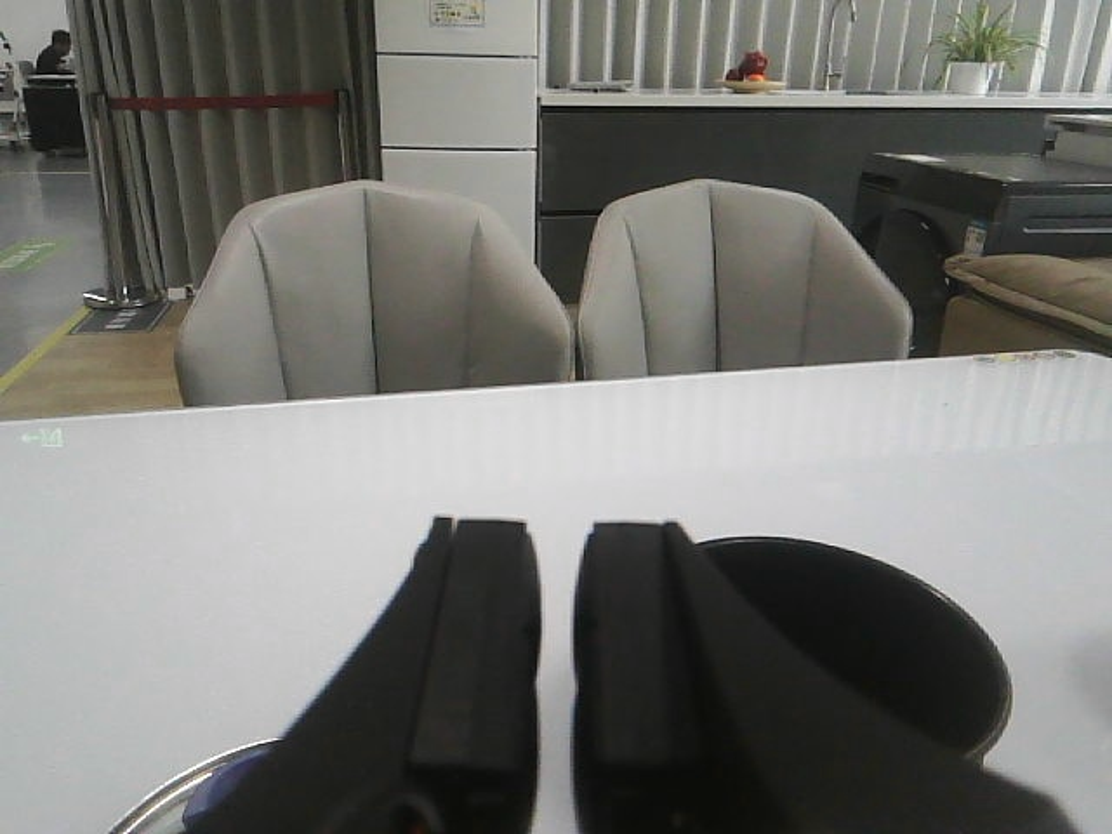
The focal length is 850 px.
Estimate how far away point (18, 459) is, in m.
0.73
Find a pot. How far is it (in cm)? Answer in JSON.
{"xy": [869, 642], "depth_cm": 43.8}
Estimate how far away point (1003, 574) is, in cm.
59.8
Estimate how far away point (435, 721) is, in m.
0.08
